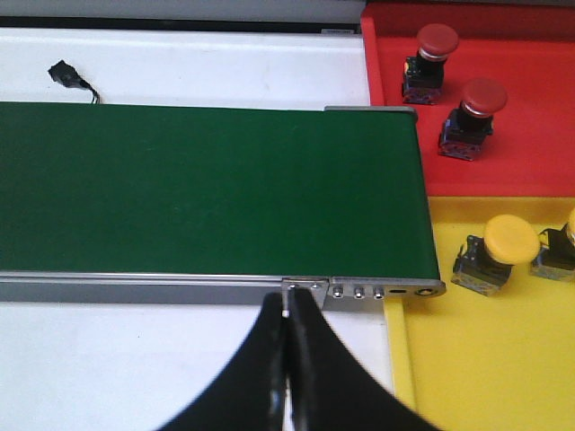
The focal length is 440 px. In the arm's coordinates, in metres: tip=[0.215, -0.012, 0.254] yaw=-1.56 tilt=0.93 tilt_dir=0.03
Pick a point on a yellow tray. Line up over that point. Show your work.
Yellow tray: at (482, 363)
Where the gripper would land: (307, 430)
Gap right in the picture ≈ 0.135 m
Gap up in the picture ≈ 0.042 m
Picture right, in the arm's axes = (cos(yaw), sin(yaw)) = (cos(-1.56), sin(-1.56)) = (0.011, -1.000)
Picture up, in the arm's axes = (-sin(yaw), cos(yaw)) = (1.000, 0.011)
Move = gap right · picture right + gap up · picture up = 0.135 · (0.011, -1.000) + 0.042 · (1.000, 0.011) = (0.043, -0.135) m
Target = tip + move = (0.215, -0.012) + (0.043, -0.135) = (0.258, -0.147) m
Length of the move = √(0.043² + (-0.135)²) = 0.142 m
Lined up before the move (within 0.02 m)? 0.142 ≥ 0.02, so no
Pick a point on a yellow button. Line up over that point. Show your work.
Yellow button: at (512, 241)
Where the gripper would land: (307, 430)
Gap right in the picture ≈ 0.149 m
Gap up in the picture ≈ 0.104 m
Picture right, in the arm's axes = (cos(yaw), sin(yaw)) = (cos(-1.56), sin(-1.56)) = (0.011, -1.000)
Picture up, in the arm's axes = (-sin(yaw), cos(yaw)) = (1.000, 0.011)
Move = gap right · picture right + gap up · picture up = 0.149 · (0.011, -1.000) + 0.104 · (1.000, 0.011) = (0.106, -0.148) m
Target = tip + move = (0.215, -0.012) + (0.106, -0.148) = (0.321, -0.160) m
Length of the move = √(0.106² + (-0.148)²) = 0.182 m
Lined up before the move (within 0.02 m)? 0.182 ≥ 0.02, so no
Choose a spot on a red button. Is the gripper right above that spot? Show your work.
Red button: at (437, 39)
Where the gripper would land: (307, 430)
Gap right in the picture ≈ 0.137 m
Gap up in the picture ≈ 0.307 m
Picture right, in the arm's axes = (cos(yaw), sin(yaw)) = (cos(-1.56), sin(-1.56)) = (0.011, -1.000)
Picture up, in the arm's axes = (-sin(yaw), cos(yaw)) = (1.000, 0.011)
Move = gap right · picture right + gap up · picture up = 0.137 · (0.011, -1.000) + 0.307 · (1.000, 0.011) = (0.309, -0.134) m
Target = tip + move = (0.215, -0.012) + (0.309, -0.134) = (0.524, -0.146) m
Length of the move = √(0.309² + (-0.134)²) = 0.337 m
Lined up (within 0.02 m)? 0.337 ≥ 0.02, so no
